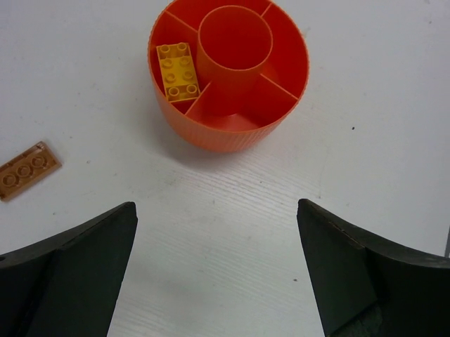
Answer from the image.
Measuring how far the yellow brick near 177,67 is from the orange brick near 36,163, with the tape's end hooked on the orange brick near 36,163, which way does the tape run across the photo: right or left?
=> Right
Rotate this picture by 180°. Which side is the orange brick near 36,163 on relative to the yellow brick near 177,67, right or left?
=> Right
